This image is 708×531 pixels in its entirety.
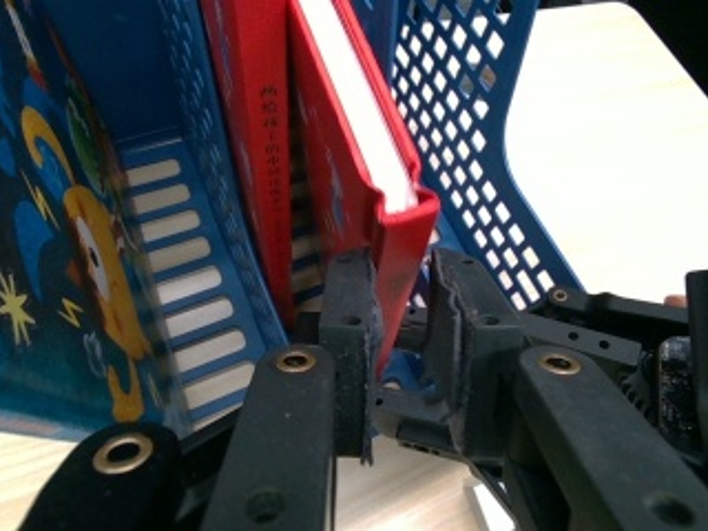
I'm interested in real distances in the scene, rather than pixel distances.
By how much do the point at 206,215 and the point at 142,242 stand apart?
0.160 ft

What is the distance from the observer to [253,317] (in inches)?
12.61

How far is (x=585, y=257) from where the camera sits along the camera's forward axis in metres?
0.39

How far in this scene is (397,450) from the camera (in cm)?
30.3

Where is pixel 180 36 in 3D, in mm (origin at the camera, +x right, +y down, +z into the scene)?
(-82, -108, 226)

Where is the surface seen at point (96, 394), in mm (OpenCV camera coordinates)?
(-79, 40, 147)

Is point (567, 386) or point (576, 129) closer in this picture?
point (567, 386)

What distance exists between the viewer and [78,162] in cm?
21.8

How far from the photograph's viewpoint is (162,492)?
5.6 centimetres

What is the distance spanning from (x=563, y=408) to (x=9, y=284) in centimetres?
12.3

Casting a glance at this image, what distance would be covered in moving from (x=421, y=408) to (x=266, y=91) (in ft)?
0.38

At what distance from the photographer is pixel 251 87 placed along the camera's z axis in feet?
0.34

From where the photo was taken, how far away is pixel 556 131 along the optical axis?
44.3cm

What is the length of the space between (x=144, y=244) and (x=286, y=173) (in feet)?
0.70

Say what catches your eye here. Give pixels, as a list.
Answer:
- red book [361,167]

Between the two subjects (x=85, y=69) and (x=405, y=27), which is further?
(x=405, y=27)

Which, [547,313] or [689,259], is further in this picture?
[689,259]

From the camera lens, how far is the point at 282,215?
18.3 cm
